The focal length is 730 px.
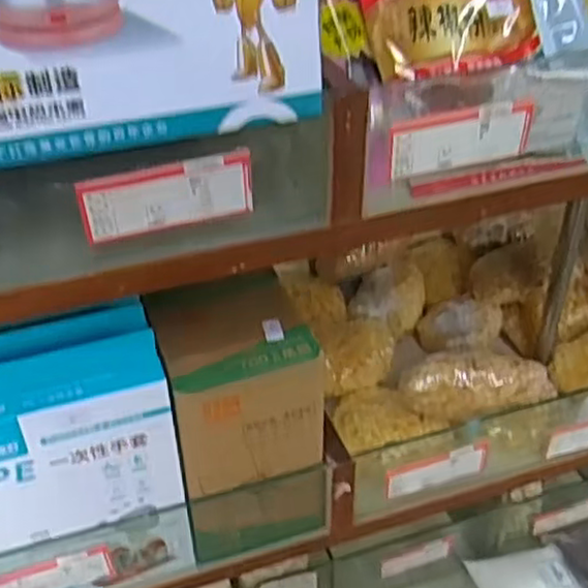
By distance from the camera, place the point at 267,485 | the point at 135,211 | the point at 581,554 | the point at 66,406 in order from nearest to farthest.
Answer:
the point at 135,211, the point at 66,406, the point at 267,485, the point at 581,554

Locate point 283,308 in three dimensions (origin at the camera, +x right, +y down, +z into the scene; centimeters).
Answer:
(-0.8, 1.2, 56.1)

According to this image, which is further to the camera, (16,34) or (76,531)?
(76,531)

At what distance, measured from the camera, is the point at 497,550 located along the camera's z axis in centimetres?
86.4

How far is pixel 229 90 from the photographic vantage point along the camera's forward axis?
33.1cm

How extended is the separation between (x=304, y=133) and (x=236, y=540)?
1.093ft

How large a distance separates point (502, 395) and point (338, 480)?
0.15 m

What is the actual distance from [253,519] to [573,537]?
0.48 meters

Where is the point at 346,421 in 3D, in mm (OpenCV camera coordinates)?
(45, 109, 621)

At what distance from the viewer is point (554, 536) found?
86.2cm

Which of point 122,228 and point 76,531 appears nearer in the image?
point 122,228

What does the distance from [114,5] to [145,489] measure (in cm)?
32.1

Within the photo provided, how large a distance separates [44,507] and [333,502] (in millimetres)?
216

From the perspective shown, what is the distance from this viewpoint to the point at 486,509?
862 millimetres

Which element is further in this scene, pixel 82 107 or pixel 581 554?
pixel 581 554

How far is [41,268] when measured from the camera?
0.42 metres

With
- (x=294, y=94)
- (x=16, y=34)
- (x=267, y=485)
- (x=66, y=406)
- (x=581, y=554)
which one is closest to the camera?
(x=16, y=34)

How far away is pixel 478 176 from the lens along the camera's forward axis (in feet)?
1.55

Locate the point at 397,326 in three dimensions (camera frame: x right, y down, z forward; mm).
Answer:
(107, 34, 760)

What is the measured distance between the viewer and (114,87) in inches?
12.46

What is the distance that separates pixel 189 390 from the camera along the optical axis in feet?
1.53

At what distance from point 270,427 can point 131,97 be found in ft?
0.86

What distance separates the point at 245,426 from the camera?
0.50 m
